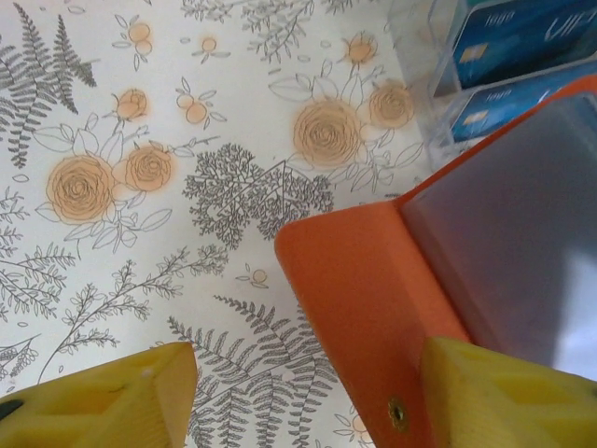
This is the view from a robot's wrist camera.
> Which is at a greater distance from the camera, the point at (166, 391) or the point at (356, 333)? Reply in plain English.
The point at (356, 333) sits farther back.
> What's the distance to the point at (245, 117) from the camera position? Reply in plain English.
That's 8.4 inches.
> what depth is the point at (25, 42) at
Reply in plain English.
I'd estimate 8.5 inches.
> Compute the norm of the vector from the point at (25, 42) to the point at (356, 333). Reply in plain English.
~10.1 inches
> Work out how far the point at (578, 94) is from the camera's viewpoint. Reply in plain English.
About 3.7 inches.
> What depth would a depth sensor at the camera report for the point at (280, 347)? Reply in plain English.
Approximately 8.1 inches.
